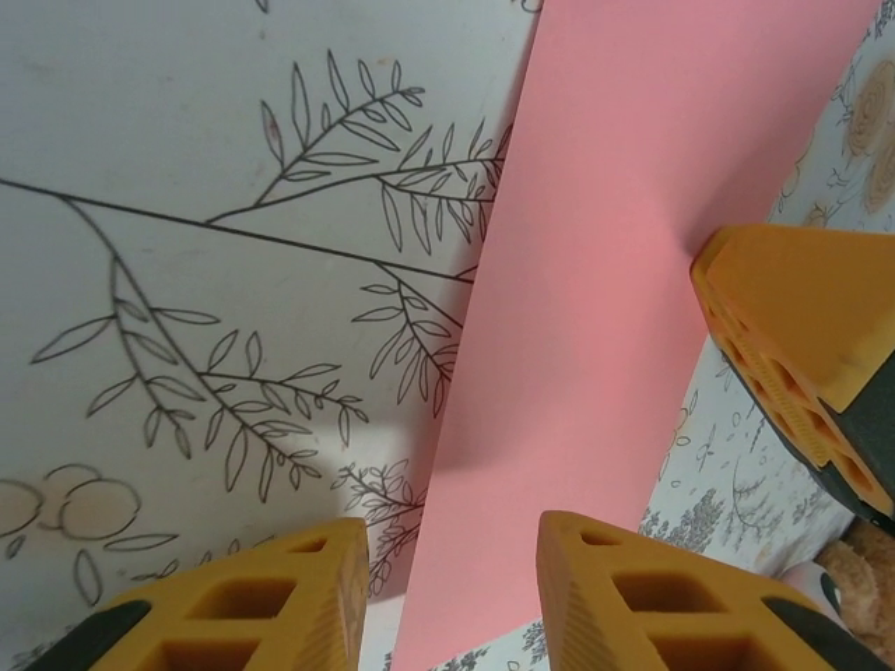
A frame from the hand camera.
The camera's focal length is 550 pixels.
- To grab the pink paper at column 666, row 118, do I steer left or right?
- right
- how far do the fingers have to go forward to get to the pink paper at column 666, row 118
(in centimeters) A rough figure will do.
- 5 cm
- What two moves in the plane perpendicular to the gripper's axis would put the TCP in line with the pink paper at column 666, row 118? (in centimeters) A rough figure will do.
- 4 cm right, 6 cm up
